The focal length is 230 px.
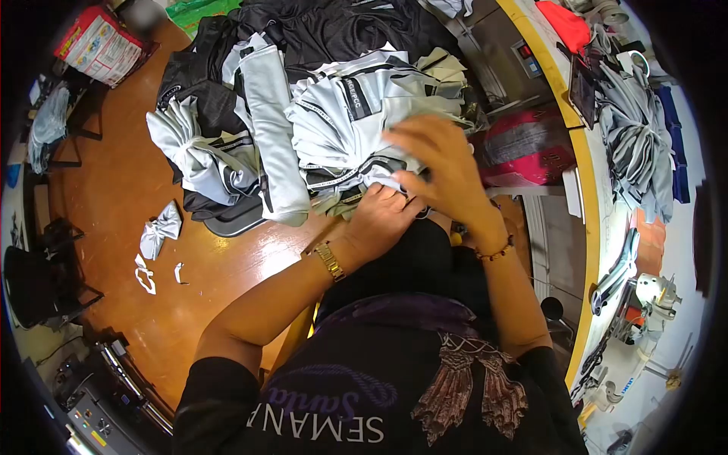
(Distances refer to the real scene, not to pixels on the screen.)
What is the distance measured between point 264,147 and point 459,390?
44.5 cm

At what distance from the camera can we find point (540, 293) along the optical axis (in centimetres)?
87.7

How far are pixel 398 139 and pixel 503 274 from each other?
20.1 centimetres

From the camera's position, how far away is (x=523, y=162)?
52.7 centimetres

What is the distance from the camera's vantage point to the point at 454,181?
0.23 metres

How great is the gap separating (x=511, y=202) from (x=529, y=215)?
0.16 m

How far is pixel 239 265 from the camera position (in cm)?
87.0

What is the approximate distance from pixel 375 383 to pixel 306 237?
2.507ft

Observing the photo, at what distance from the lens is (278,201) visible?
0.37m

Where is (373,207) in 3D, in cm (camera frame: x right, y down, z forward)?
(2.4, -4.0, 30.8)

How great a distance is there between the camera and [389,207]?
303 millimetres

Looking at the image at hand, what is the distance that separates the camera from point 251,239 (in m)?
0.86

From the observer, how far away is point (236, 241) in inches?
33.85

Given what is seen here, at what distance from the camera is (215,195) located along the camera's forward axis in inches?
13.65

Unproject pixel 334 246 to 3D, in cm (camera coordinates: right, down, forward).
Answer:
(-2.8, 1.2, 31.2)

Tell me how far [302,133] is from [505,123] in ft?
2.02

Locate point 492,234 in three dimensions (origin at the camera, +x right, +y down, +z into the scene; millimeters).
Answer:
(158, -3, 234)

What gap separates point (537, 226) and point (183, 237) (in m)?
1.55
